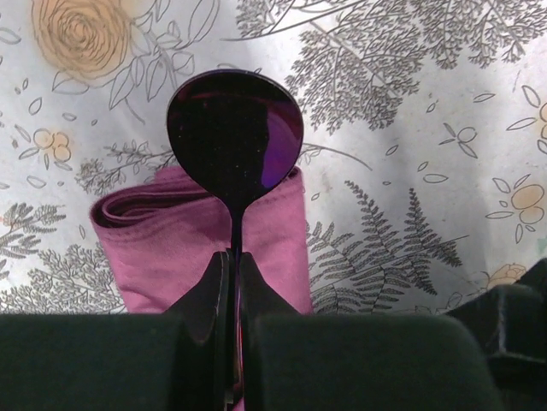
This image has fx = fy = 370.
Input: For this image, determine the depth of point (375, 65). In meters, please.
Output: 0.144
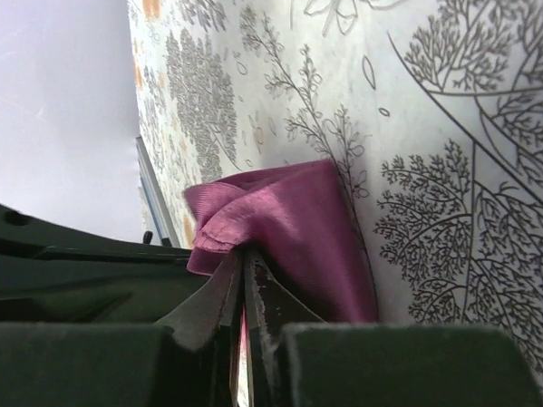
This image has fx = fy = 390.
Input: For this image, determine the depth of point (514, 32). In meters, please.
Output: 0.068
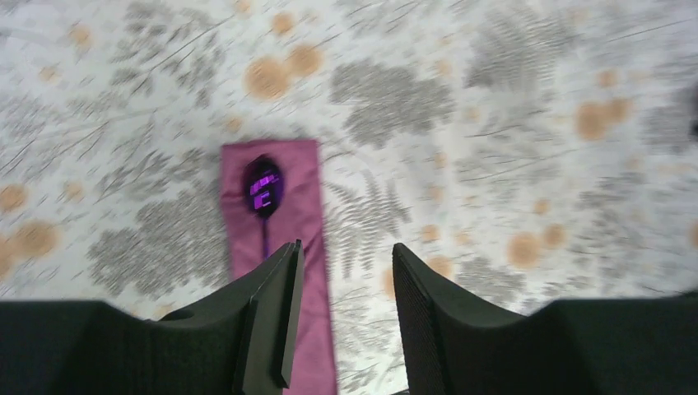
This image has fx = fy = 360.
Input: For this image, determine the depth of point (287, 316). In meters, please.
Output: 0.109
